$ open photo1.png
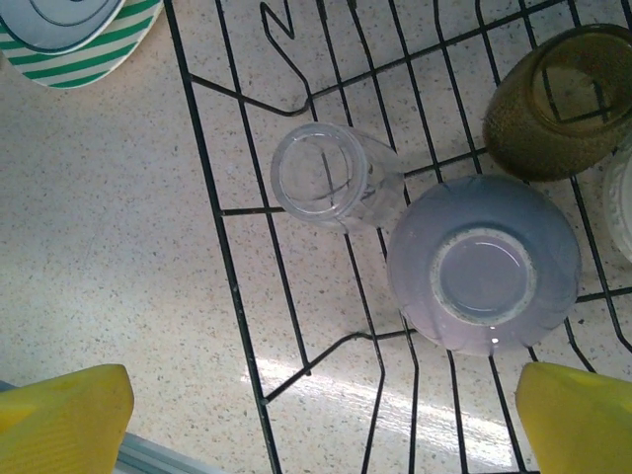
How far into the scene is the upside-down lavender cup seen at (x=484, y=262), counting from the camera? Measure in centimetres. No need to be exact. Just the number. 20
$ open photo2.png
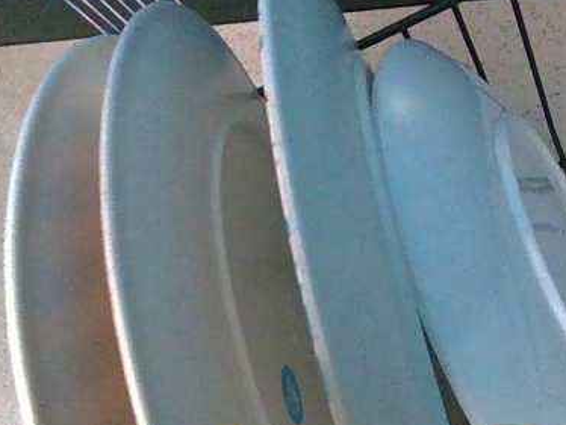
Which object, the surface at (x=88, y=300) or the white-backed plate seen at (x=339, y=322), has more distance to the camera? surface at (x=88, y=300)
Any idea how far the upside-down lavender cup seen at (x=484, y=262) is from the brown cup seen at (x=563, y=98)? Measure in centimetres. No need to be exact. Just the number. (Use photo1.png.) 13
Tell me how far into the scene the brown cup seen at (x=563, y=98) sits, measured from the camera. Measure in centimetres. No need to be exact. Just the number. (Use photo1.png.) 24
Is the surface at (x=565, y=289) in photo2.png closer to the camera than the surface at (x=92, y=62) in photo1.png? Yes
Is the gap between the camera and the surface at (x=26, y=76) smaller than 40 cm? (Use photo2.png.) No
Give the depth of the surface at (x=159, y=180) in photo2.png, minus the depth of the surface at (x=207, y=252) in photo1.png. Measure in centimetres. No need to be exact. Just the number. -22
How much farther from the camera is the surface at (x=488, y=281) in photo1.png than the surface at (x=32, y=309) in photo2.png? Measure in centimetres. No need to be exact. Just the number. 7
